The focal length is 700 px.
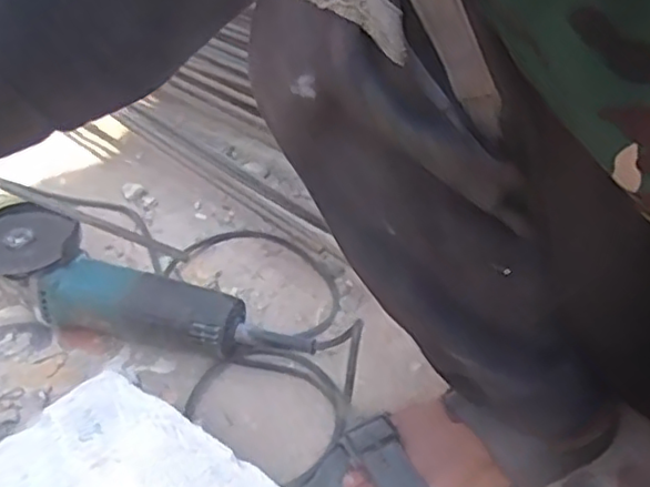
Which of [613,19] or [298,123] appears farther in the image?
[298,123]

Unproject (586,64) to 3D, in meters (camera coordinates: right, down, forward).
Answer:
(0.081, -0.056, 0.220)

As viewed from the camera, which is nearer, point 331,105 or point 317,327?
point 331,105

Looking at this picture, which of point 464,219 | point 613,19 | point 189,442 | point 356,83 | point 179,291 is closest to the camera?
point 613,19

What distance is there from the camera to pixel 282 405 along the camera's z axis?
61.8 centimetres

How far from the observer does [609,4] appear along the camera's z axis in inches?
8.15

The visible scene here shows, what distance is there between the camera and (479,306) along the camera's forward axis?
1.184 ft

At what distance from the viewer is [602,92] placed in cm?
22.3

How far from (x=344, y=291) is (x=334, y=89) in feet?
1.513

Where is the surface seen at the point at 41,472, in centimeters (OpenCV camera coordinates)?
(-18.2, 14.7, 45.1)

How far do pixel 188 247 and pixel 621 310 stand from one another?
49.3cm

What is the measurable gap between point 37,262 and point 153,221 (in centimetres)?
20.0

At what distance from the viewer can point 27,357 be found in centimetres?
65.5

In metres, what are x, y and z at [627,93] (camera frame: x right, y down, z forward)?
(0.093, -0.046, 0.219)

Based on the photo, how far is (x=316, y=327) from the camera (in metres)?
0.684

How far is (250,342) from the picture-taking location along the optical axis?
625 millimetres

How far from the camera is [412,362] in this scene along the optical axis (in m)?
0.654

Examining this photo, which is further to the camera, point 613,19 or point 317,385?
point 317,385

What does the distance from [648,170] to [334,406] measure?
0.425 metres

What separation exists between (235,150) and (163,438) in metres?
0.512

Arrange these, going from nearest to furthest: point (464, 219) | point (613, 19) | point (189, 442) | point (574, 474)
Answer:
point (613, 19) < point (464, 219) < point (189, 442) < point (574, 474)

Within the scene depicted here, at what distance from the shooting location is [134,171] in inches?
35.39

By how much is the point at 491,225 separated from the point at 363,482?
285mm
